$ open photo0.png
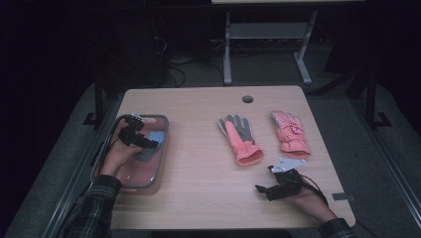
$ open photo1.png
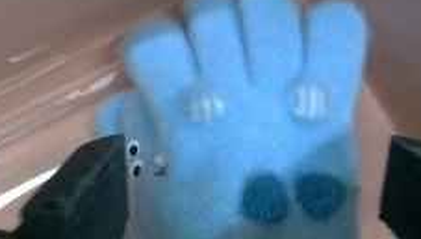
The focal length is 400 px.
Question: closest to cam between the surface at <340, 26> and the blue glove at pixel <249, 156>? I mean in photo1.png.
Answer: The blue glove at pixel <249, 156>

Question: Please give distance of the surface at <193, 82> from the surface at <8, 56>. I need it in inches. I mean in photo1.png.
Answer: 2.6 in

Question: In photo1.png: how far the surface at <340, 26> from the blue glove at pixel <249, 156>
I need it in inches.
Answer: 2.2 in

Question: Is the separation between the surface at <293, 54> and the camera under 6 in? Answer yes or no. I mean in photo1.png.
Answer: Yes

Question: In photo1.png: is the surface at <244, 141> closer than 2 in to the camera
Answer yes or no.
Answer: No

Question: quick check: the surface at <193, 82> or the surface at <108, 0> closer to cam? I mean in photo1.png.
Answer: The surface at <193, 82>

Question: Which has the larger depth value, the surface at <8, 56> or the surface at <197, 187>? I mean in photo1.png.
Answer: The surface at <8, 56>

